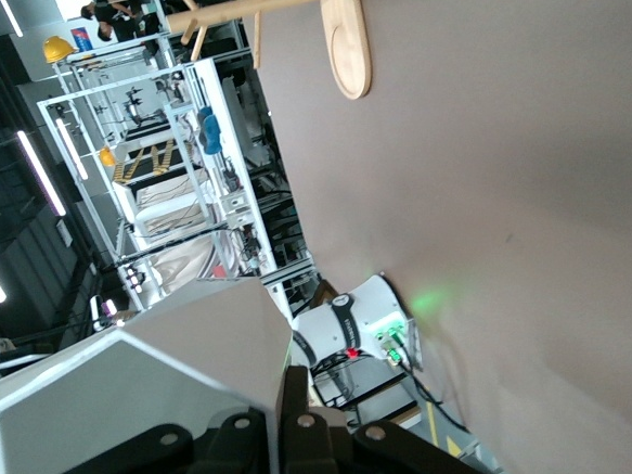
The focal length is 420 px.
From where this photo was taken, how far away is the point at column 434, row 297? I'd estimate 80.8 cm.
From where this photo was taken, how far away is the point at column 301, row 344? I'd estimate 90.2 cm.
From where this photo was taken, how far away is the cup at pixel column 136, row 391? I'd estimate 15.4 cm.
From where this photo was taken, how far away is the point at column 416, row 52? I'd estimate 58.1 cm.
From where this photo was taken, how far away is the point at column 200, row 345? I'd estimate 14.2 cm.
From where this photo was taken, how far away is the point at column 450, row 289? I'd estimate 73.8 cm.
